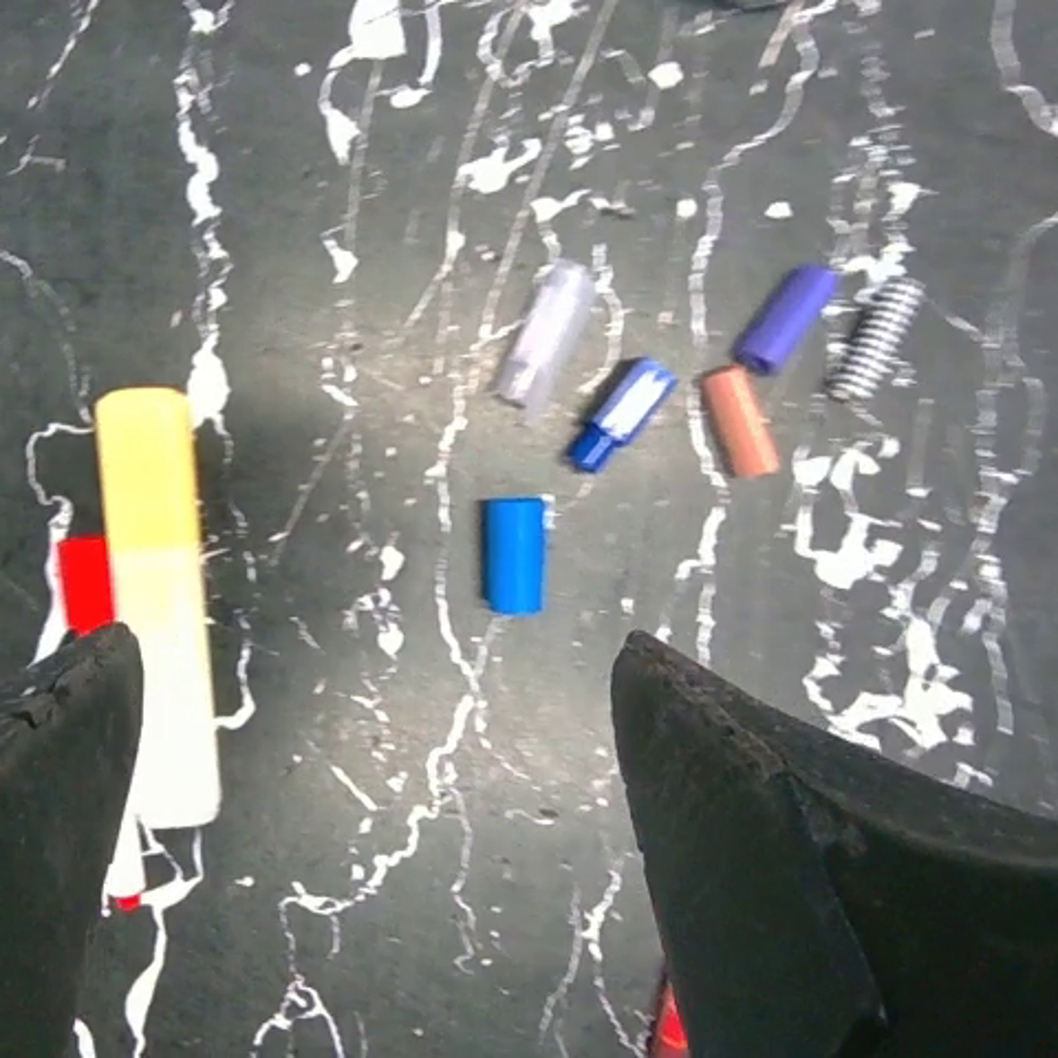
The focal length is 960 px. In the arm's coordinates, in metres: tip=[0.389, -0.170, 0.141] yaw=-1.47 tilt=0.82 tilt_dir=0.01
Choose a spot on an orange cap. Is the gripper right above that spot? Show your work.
Orange cap: at (739, 424)
Where the gripper would land: (337, 574)
Error right in the picture ≈ 0.110 m
Error up in the picture ≈ 0.043 m
Picture right, in the arm's axes = (cos(yaw), sin(yaw)) = (cos(-1.47), sin(-1.47)) = (0.101, -0.995)
Picture up, in the arm's axes = (-sin(yaw), cos(yaw)) = (0.995, 0.101)
Move = error right * picture right + error up * picture up = 0.110 * (0.101, -0.995) + 0.043 * (0.995, 0.101) = (0.054, -0.105) m
New position = tip + move = (0.389, -0.170) + (0.054, -0.105) = (0.443, -0.275) m
Length of the move = sqrt(0.054^2 + (-0.105)^2) = 0.118 m
Lined up (within 0.02 m)? 0.118 >= 0.02, so no
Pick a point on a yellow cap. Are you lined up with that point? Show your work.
Yellow cap: at (142, 417)
Where the gripper would land: (337, 574)
Error right in the picture ≈ -0.051 m
Error up in the picture ≈ 0.042 m
Picture right, in the arm's axes = (cos(yaw), sin(yaw)) = (cos(-1.47), sin(-1.47)) = (0.101, -0.995)
Picture up, in the arm's axes = (-sin(yaw), cos(yaw)) = (0.995, 0.101)
Move = error right * picture right + error up * picture up = -0.051 * (0.101, -0.995) + 0.042 * (0.995, 0.101) = (0.037, 0.055) m
New position = tip + move = (0.389, -0.170) + (0.037, 0.055) = (0.426, -0.115) m
Length of the move = sqrt(0.037^2 + 0.055^2) = 0.066 m
Lined up (within 0.02 m)? 0.066 >= 0.02, so no
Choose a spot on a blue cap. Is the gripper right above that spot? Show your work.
Blue cap: at (512, 516)
Where the gripper would land: (337, 574)
Error right in the picture ≈ 0.046 m
Error up in the picture ≈ 0.017 m
Picture right, in the arm's axes = (cos(yaw), sin(yaw)) = (cos(-1.47), sin(-1.47)) = (0.101, -0.995)
Picture up, in the arm's axes = (-sin(yaw), cos(yaw)) = (0.995, 0.101)
Move = error right * picture right + error up * picture up = 0.046 * (0.101, -0.995) + 0.017 * (0.995, 0.101) = (0.022, -0.044) m
New position = tip + move = (0.389, -0.170) + (0.022, -0.044) = (0.411, -0.214) m
Length of the move = sqrt(0.022^2 + (-0.044)^2) = 0.049 m
Lined up (within 0.02 m)? 0.049 >= 0.02, so no
